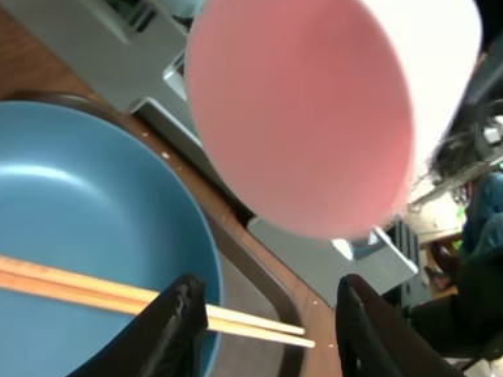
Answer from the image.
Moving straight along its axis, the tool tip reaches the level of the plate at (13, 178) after 15.6cm.
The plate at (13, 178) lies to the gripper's left.
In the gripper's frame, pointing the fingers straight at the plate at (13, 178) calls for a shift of 15.9cm left and 6.2cm down.
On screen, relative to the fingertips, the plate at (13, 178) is higher.
